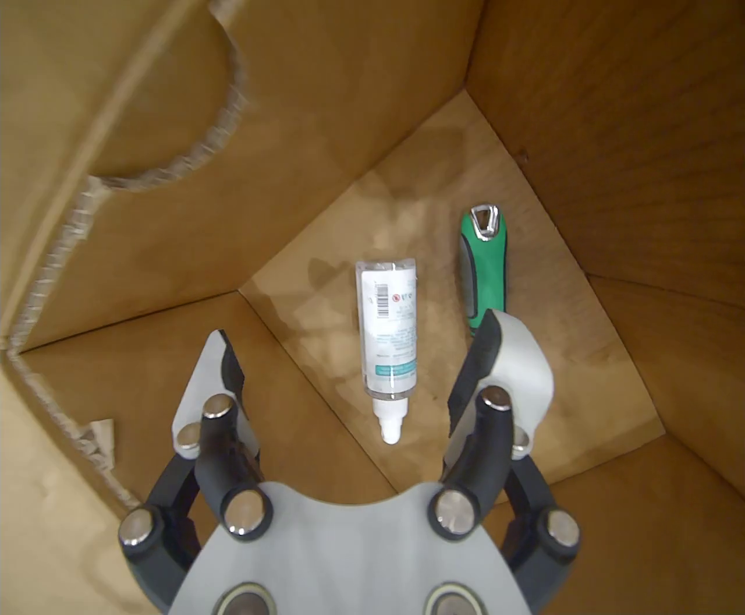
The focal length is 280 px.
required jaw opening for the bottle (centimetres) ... 4
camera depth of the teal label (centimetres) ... 20
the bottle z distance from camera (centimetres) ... 18
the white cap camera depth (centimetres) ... 21
